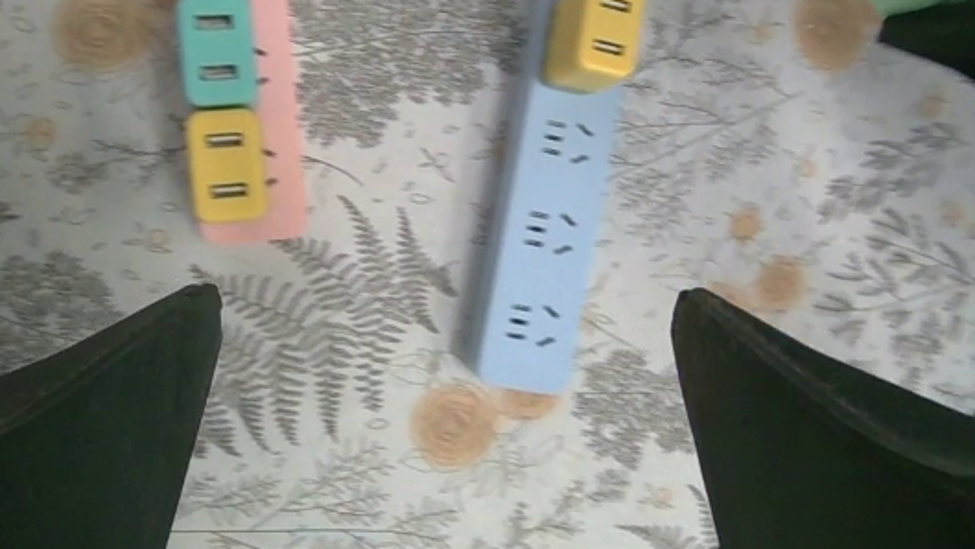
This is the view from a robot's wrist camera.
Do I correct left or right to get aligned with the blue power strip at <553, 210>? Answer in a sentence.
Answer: The lateral correction needed for the blue power strip at <553, 210> is to the right.
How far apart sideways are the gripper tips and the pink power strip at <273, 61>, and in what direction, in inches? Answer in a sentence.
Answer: Seen from the wrist camera, the pink power strip at <273, 61> is offset from the fingertips by 3.0 inches left.
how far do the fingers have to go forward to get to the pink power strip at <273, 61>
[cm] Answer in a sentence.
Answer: The remaining forward travel before the fingers are even with the pink power strip at <273, 61> is 17.3 centimetres.
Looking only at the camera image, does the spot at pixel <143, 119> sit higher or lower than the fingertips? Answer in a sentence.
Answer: The spot at pixel <143, 119> is higher in the camera image.
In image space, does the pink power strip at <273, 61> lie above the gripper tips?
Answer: Yes.
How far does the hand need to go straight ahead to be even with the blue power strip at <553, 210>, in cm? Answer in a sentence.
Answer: Counting only the direction the gripper points, the blue power strip at <553, 210> is ahead of the jaw tips by 14.5 centimetres.
